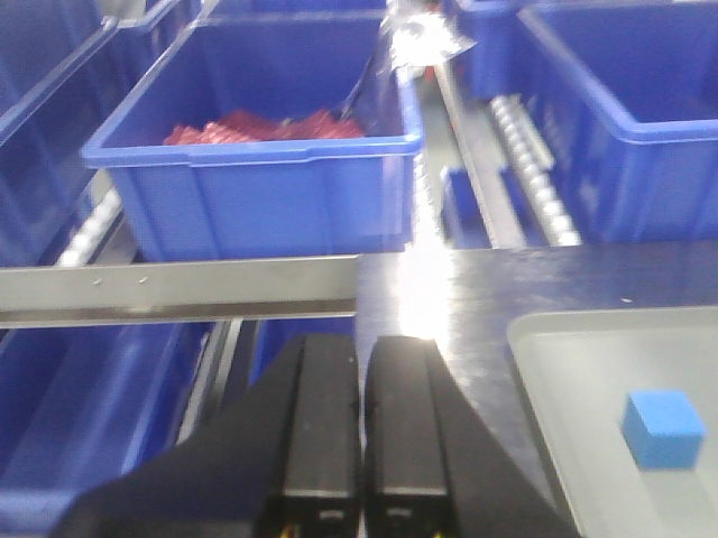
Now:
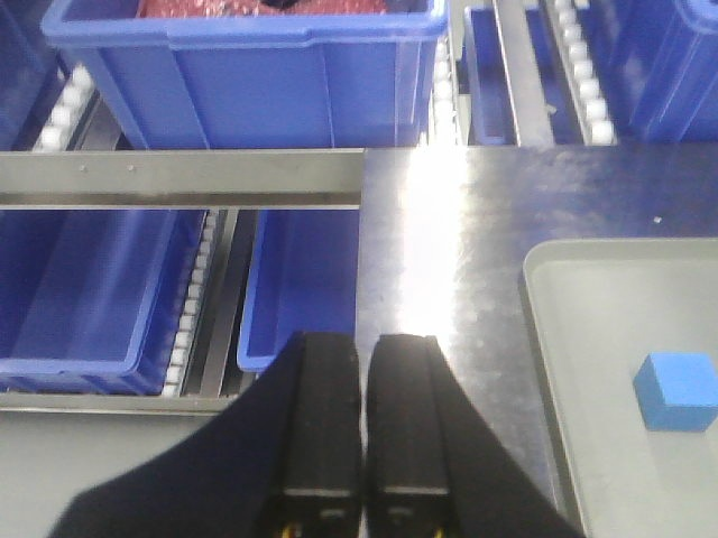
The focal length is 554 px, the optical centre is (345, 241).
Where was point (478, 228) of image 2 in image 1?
[465, 310]
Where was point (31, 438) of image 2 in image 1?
out of view
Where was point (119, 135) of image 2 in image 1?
[135, 252]
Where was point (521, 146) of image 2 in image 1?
[497, 248]
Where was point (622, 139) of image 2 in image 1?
[586, 241]
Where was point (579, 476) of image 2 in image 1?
[579, 514]
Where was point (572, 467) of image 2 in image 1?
[572, 506]
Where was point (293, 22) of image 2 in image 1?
[295, 145]
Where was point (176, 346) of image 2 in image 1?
hidden
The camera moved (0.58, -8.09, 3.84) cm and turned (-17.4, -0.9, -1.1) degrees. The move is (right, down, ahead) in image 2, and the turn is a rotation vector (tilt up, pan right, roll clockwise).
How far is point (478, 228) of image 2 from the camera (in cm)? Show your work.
In image 1: (465, 310)
Lens distortion: small
Corrected for the turn = (465, 310) rotated by (17.4, 0.9, 1.1) degrees = (475, 143)
Shift in y = 143 − 228 = -85 px
Pixels from centre = 143 − 241 = -98 px
Depth = (focal length × move down − pixels from centre × move ahead) / shift = (554 × (-8.09) − (-98) × 3.84) / (-85) = (-4481.86 − (-376.32)) / (-85) = -4105.54 / (-85) = 48.3 cm
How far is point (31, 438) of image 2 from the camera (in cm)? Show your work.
In image 1: out of view, so can't triangulate
Depth by eye ≈ 111.1 cm
